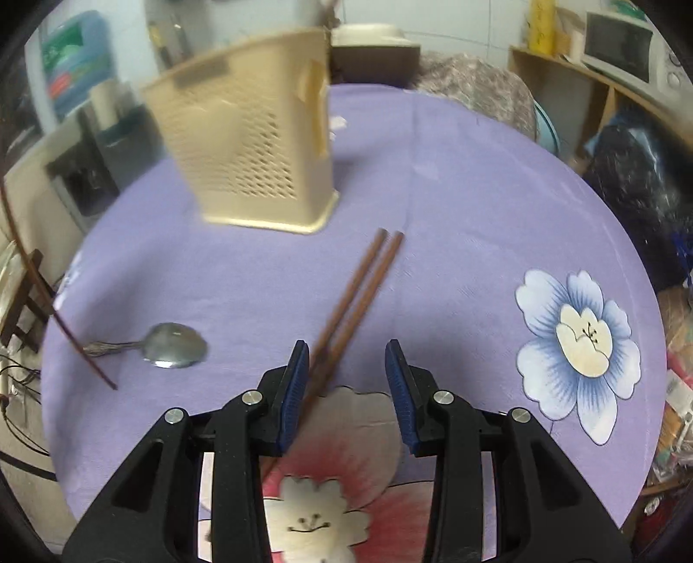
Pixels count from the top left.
estimated depth of point (x=467, y=247): 192 mm
closer to viewer point (x=380, y=361) vs point (x=425, y=103): point (x=380, y=361)
deeper object, point (x=360, y=334) vs point (x=288, y=257): point (x=288, y=257)
point (x=288, y=387) z distance from camera: 81 mm
